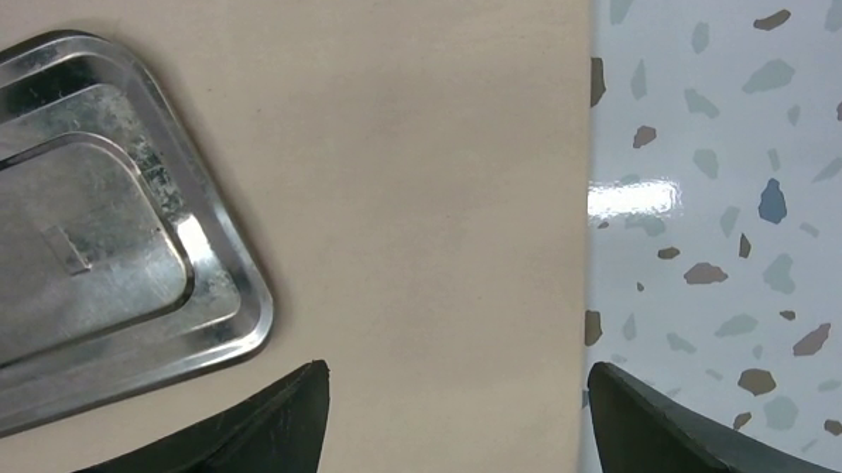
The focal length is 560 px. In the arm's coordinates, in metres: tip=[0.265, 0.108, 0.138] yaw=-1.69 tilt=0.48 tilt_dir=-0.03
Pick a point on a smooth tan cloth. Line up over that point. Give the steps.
Smooth tan cloth: pixel (384, 116)
Spot straight below the gripper: (473, 244)
Error right in the picture ≈ -0.039 m
Error up in the picture ≈ 0.059 m
Picture right, in the arm's axes = (cos(yaw), sin(yaw)) = (cos(-1.69), sin(-1.69)) = (-0.119, -0.993)
Picture up, in the arm's axes = (-sin(yaw), cos(yaw)) = (0.993, -0.119)
Move = error right × picture right + error up × picture up = -0.039 × (-0.119, -0.993) + 0.059 × (0.993, -0.119) = (0.063, 0.032) m
New position = tip + move = (0.265, 0.108) + (0.063, 0.032) = (0.328, 0.140) m
Length of the move = √(0.063² + 0.032²) = 0.071 m
Lined up before the move (within 0.02 m)? 0.071 ≥ 0.02, so no
